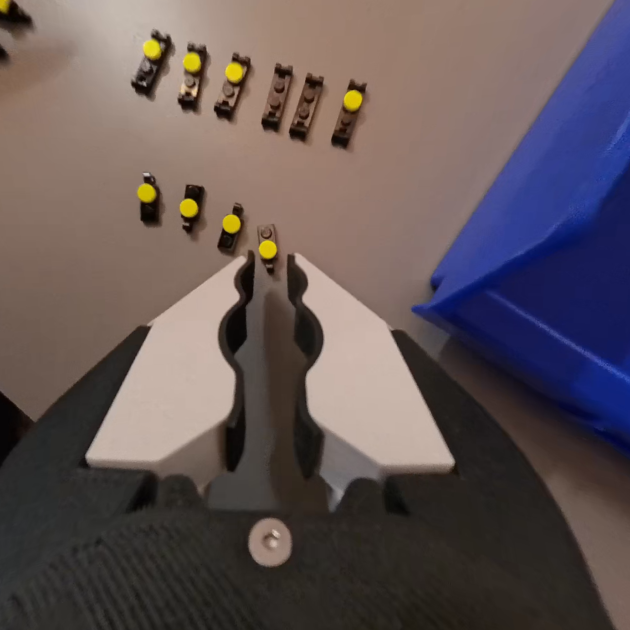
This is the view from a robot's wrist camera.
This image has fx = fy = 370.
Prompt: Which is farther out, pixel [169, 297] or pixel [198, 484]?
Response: Pixel [169, 297]

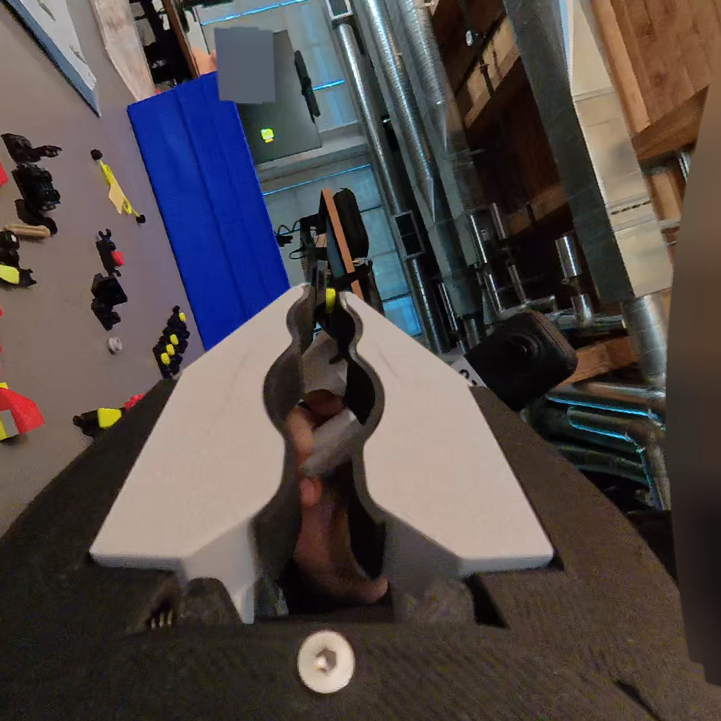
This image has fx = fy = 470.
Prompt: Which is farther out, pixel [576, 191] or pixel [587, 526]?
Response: Pixel [576, 191]

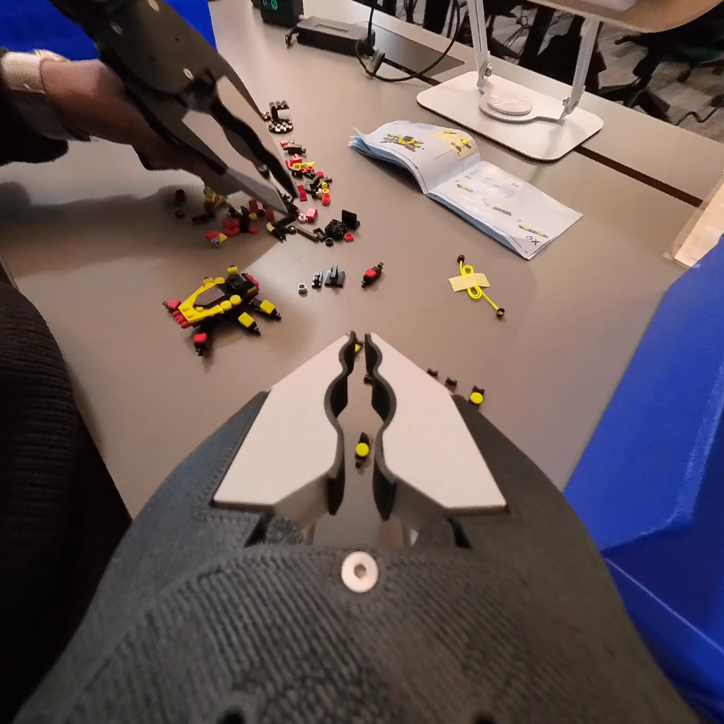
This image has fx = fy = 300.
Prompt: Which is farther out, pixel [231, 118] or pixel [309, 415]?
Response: Pixel [231, 118]

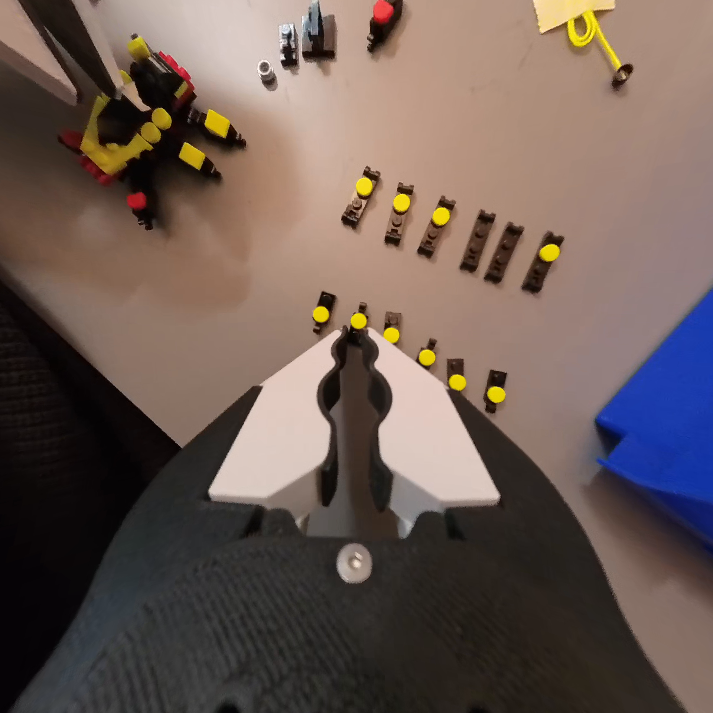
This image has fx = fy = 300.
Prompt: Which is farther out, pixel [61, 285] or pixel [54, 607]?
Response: Pixel [61, 285]

